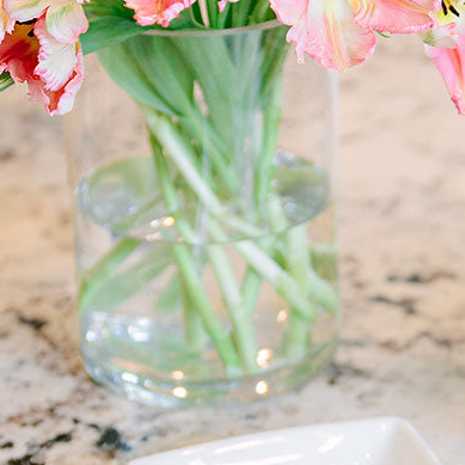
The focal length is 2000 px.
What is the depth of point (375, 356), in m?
1.079
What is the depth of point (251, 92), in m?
0.950
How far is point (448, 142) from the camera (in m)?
1.297
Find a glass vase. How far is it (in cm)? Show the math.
Position in the image: (203, 218)
Edges: (200, 31), (210, 404)
Span in the image = √((210 - 200)² + (404 - 31)²) = 373 px
Actual span ≈ 18.8 cm
Depth = focal length × actual span / span in the image = 2000 × 18.8 / 373 = 100.8 cm
